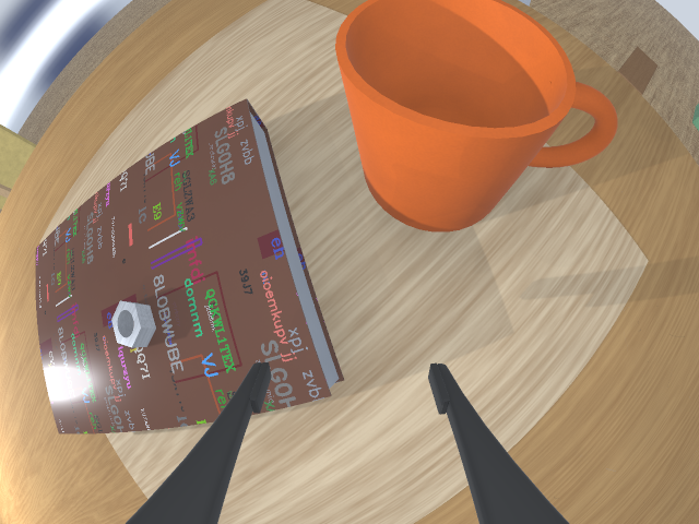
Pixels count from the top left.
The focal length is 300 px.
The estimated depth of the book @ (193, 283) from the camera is 115 mm.
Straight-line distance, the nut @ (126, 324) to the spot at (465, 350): 156 mm.
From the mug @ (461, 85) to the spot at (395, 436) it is 166 mm.
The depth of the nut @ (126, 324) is 112 mm.
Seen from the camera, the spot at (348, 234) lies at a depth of 140 mm.
